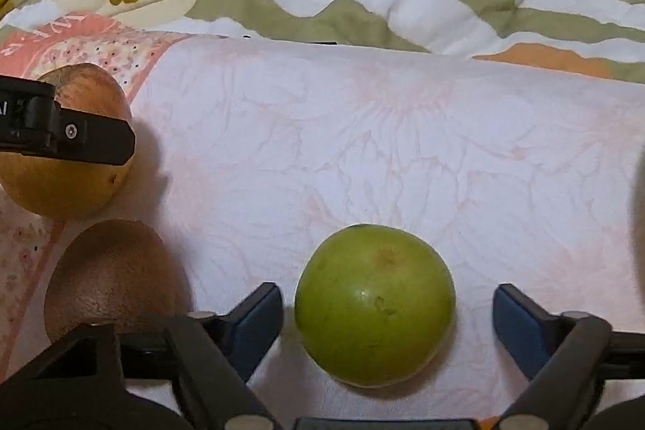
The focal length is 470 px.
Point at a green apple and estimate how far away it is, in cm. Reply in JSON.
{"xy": [375, 305], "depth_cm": 13.1}
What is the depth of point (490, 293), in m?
0.174
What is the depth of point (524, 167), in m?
0.202
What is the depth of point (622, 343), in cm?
8.2
